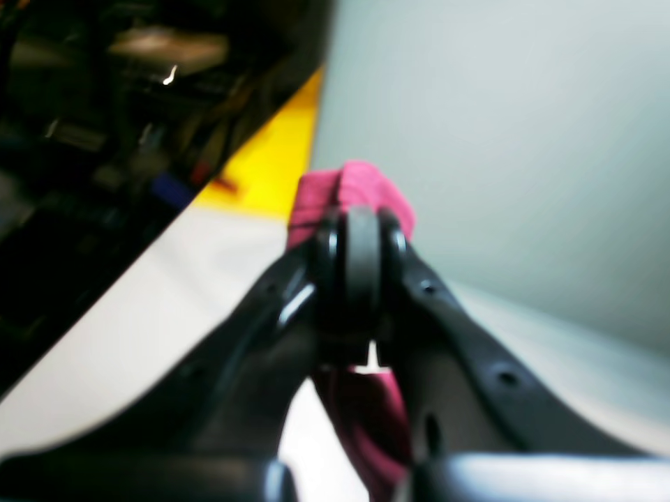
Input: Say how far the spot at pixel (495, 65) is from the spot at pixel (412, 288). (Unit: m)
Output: Roughly 0.359 m in a straight line.
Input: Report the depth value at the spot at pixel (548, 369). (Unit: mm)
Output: Roughly 456 mm from the viewpoint.
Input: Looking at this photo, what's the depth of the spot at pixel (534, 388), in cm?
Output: 5.9 cm from the camera.
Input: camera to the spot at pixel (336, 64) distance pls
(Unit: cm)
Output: The camera is 39.7 cm from the spot at pixel (336, 64).
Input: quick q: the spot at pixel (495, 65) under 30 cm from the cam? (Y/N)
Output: N
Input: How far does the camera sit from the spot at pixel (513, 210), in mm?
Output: Around 448 mm.
